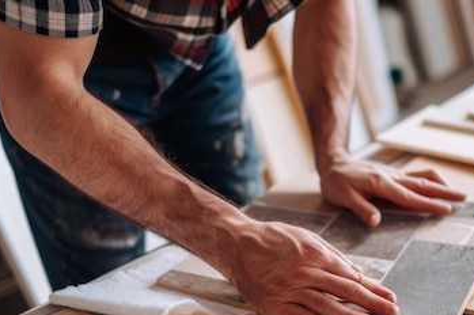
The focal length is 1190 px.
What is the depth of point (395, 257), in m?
1.229
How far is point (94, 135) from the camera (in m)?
1.204
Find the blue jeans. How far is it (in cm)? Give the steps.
Position in the image: (173, 128)
Endpoints: (34, 236), (241, 73)
Size in the image = sqrt((241 - 34)**2 + (236 - 73)**2) = 263 px
Real size ~ 34.4 cm
Depth = focal length * real size / size in the image = 1190 * 34.4 / 263 = 155.7 cm
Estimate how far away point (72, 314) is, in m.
1.197
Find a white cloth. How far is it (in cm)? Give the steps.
Position in the image: (143, 295)
Endpoints: (53, 292), (251, 311)
Size in the image = sqrt((251 - 53)**2 + (311 - 292)**2) = 199 px
Real size ~ 20.0 cm
Depth = focal length * real size / size in the image = 1190 * 20.0 / 199 = 119.6 cm
